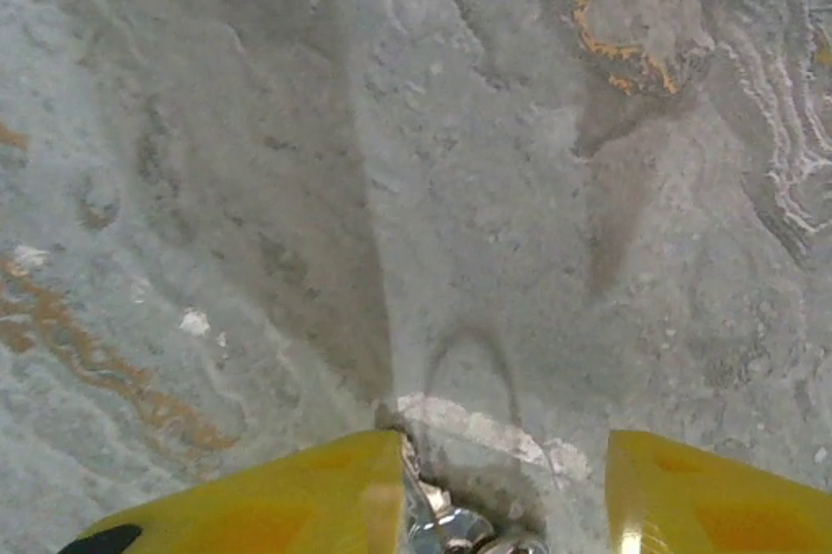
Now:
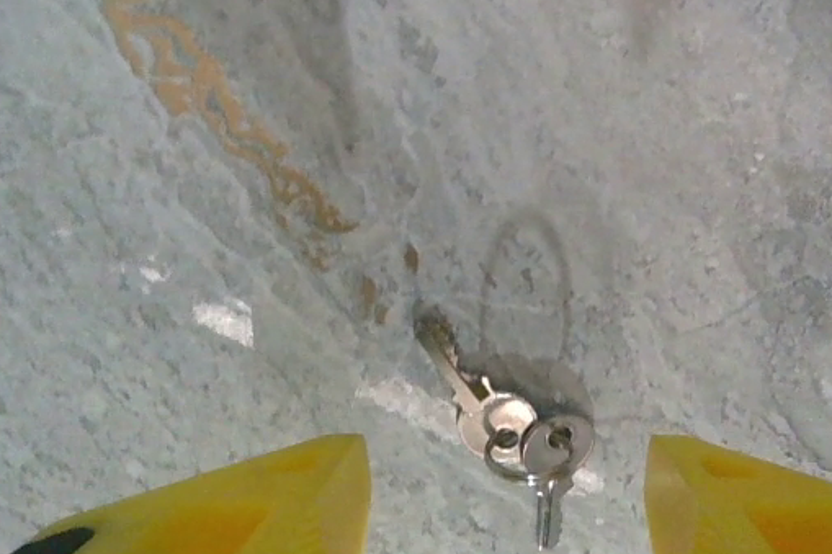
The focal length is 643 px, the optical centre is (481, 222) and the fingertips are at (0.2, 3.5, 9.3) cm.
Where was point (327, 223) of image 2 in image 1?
[205, 440]
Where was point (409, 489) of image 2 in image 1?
out of view
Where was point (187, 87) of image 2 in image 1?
[28, 324]
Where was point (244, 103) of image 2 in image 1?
[96, 334]
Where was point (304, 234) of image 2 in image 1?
[181, 453]
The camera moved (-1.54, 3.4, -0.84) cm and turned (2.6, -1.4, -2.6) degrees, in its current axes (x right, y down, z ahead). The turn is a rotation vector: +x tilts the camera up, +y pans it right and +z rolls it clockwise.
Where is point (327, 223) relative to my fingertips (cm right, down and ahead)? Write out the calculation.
Same point in image 1: (205, 440)
Lens distortion: small
Without the rotation = (205, 440) rotated by (-2.6, 1.4, 2.6) degrees = (209, 458)
Shift in y = 458 − 223 = 235 px
Pixels from centre = 458 − 222 = 236 px
Depth = (focal length × move down − pixels from centre × move ahead) ÷ shift = (643 × 3.4 − 236 × (-0.84)) ÷ 235 = (2186.2 − (-198.24)) ÷ 235 = 2384.44 ÷ 235 = 10.1 cm
Right of the camera = (x − centre x) × depth ÷ focal length = (327 − 481) × 10.1 ÷ 643 = -2.4 cm
Down from the camera = (y − centre y) × depth ÷ focal length = (223 − 222) × 10.1 ÷ 643 = 0.0 cm
Offset = (right, down, depth) − fingertips = (-2.4, 0.0, 10.1) − (0.2, 3.5, 9.3) = (-2.6, -3.5, 0.8) cm
Is that point where the fingertips would close? no
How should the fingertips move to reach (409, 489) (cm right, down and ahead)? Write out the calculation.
Same point in image 1: out of view, so can't triangulate
Depth by eye ≈ 11.6 cm
Right of the camera = (x − centre x) × depth ÷ focal length = (409 − 481) × 11.6 ÷ 643 = -1.3 cm
Down from the camera = (y − centre y) × depth ÷ focal length = (489 − 222) × 11.6 ÷ 643 = 4.8 cm
Offset = (right, down, depth) − fingertips = (-1.3, 4.8, 11.6) − (0.2, 3.5, 9.3) = (-1.5, 1.3, 2.3) cm
Is that point where the fingertips would close? no
